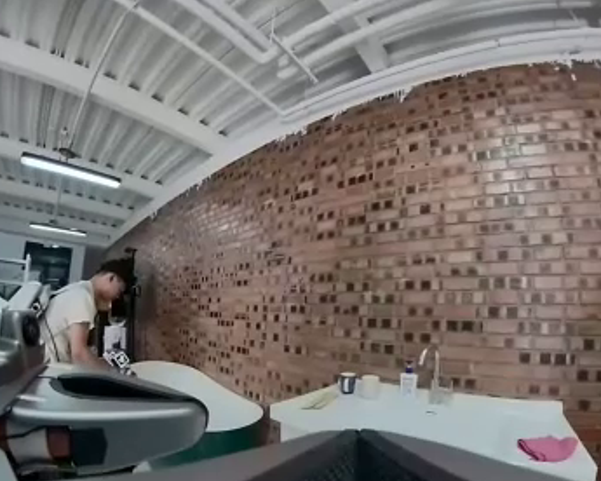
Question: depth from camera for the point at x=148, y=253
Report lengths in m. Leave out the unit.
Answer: 3.48

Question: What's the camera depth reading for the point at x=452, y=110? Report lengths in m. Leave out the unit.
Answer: 1.19

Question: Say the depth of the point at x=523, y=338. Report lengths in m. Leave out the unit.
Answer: 0.72

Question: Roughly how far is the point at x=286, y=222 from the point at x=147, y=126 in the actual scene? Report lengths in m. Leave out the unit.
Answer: 2.05

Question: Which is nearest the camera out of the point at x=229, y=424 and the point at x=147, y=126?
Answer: point at x=229, y=424

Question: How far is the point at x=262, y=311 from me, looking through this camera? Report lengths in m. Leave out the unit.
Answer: 1.71

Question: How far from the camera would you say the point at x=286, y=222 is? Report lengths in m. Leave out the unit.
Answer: 1.74

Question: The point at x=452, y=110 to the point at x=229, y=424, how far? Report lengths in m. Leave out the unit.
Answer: 2.05

